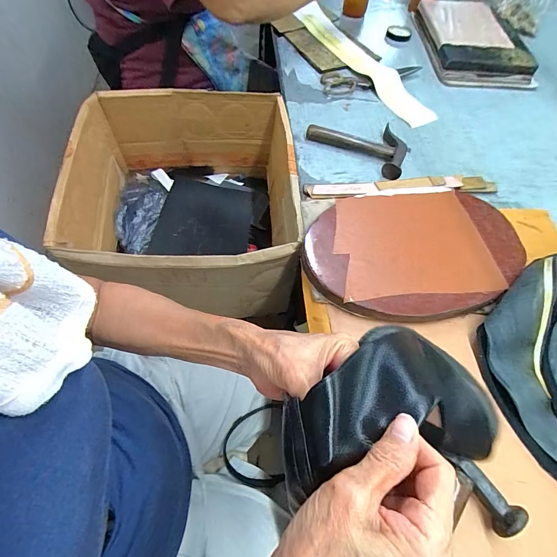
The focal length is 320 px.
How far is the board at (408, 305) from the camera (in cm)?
43.7
